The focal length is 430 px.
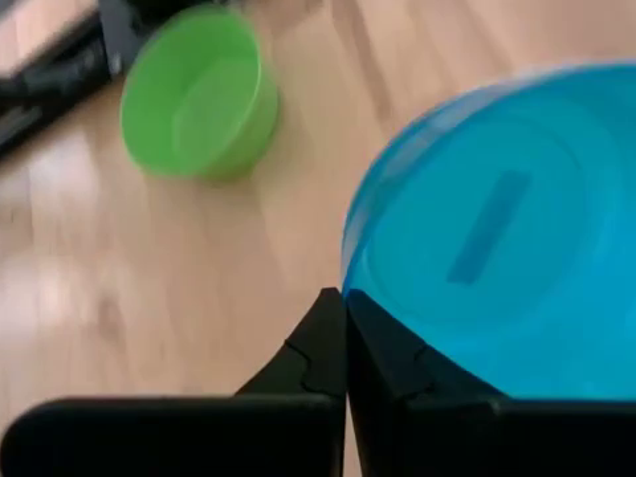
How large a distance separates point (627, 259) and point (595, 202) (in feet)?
0.070

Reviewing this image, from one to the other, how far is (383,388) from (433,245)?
0.079 meters

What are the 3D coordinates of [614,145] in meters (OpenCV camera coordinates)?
(0.090, -0.028, 0.132)

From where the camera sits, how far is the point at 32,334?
36.7 centimetres

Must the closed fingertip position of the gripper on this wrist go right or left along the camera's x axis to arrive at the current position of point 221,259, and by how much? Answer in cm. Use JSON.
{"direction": "left", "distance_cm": 7.5}

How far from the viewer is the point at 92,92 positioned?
0.386 meters

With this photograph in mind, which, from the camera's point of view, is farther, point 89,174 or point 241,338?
point 89,174

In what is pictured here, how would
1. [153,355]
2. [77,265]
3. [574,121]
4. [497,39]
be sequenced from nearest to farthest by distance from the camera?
1. [574,121]
2. [497,39]
3. [153,355]
4. [77,265]

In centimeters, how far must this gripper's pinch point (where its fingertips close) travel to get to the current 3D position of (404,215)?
4.1

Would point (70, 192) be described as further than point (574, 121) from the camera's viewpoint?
Yes

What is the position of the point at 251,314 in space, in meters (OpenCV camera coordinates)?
(-0.044, 0.050, 0.284)

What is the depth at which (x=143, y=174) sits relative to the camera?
0.348 meters

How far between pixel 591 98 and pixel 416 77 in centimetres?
15.6

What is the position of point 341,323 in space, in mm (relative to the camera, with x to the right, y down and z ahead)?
(4, 17, 84)

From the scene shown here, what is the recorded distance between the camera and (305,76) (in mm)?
303

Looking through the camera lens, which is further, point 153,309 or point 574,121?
point 153,309

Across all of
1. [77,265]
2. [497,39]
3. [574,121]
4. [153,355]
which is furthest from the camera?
[77,265]

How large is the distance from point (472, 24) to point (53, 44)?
37.3 cm

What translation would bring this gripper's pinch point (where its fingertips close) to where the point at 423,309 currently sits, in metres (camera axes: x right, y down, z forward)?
(0.026, 0.004, 0.031)

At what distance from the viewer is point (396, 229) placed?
0.134 metres

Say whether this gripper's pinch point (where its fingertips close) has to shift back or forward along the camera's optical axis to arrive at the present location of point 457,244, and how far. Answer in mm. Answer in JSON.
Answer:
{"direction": "forward", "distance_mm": 31}

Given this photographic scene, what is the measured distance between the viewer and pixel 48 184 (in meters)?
0.397

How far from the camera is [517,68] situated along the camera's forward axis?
246 millimetres

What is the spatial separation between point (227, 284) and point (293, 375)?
239mm

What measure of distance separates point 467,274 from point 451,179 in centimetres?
3.2

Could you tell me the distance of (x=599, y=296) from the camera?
142 mm

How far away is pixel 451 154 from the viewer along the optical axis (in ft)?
0.437
